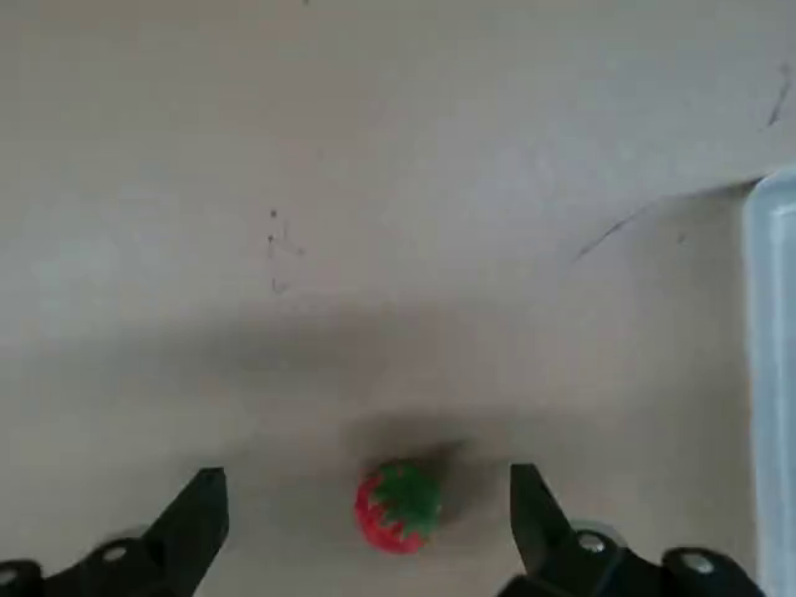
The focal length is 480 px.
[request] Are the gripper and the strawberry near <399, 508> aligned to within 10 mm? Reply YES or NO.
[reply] NO
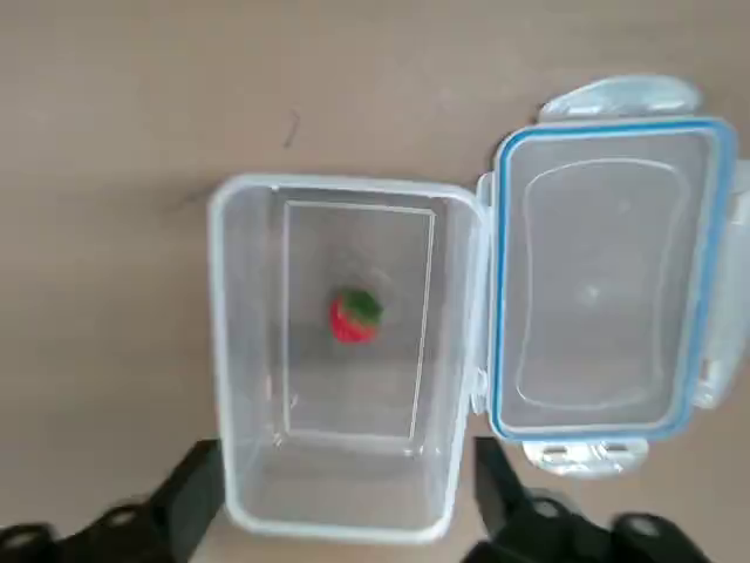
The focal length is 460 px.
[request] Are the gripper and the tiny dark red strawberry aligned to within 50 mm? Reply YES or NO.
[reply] YES
